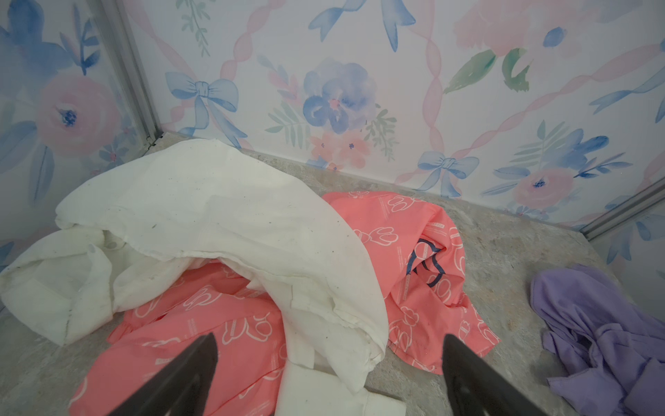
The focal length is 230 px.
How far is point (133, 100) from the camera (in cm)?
46.5
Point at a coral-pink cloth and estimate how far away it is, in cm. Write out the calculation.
Position in the image: (407, 231)
Edges: (380, 285), (463, 249)
Span in the image = √((463 - 380)² + (285 - 249)²) = 90 px
Actual span ≈ 12.7 cm
Depth = focal length · actual span / span in the image = 230 · 12.7 / 90 = 32.5 cm
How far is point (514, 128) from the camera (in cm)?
49.7
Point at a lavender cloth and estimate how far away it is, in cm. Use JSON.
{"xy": [601, 345], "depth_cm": 38.0}
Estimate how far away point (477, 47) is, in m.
0.40
